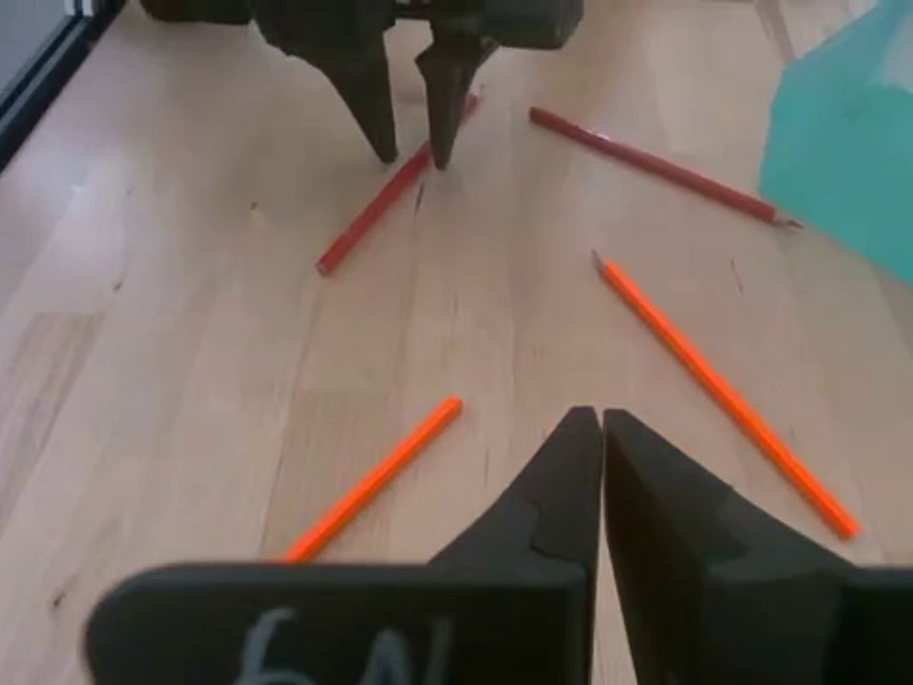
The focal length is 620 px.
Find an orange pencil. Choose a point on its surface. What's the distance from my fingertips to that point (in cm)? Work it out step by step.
Where the fingertips would meet: pixel (607, 446), depth ≈ 10.9 cm
Orange pencil: pixel (773, 448), depth ≈ 25.5 cm
Ahead = object depth - fingertip depth = 25.5 - 10.9 = 14.6 cm
Right of the fingertips ≈ 8.3 cm
Down from the fingertips ≈ 2.6 cm
Straight-line distance = √(ahead² + right² + down²) = √(14.6² + 8.3² + 2.6²) = 17.0 cm
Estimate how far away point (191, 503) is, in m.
0.236
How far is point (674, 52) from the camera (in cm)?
44.2
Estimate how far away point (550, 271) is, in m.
0.314
